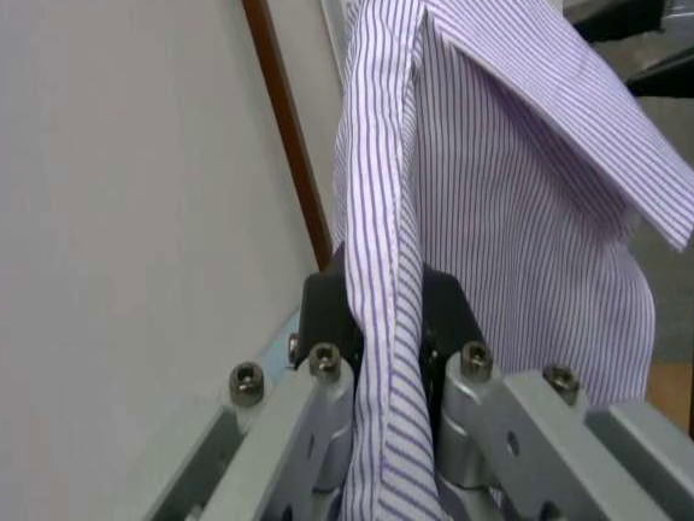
Question: Depth reading at the spot at <458, 243>? [centimetres]
Answer: Approximately 17.7 cm.

Question: As seen in the photo, which lies farther from the camera: the spot at <637, 122> or the spot at <189, 203>?
Answer: The spot at <189, 203>.

Question: Who is nearer to the camera, the spot at <48, 346> or the spot at <503, 244>?
Answer: The spot at <503, 244>.

Question: What distance is the spot at <392, 401> from the camera at? [centimetres]
Answer: Approximately 9.9 cm.

Question: Depth to the spot at <290, 304>, please. [centimetres]
Answer: Approximately 85.1 cm.

Question: How long would a straight line from the spot at <637, 122> to the spot at <290, 304> be? [centimetres]
Answer: Approximately 74.0 cm.

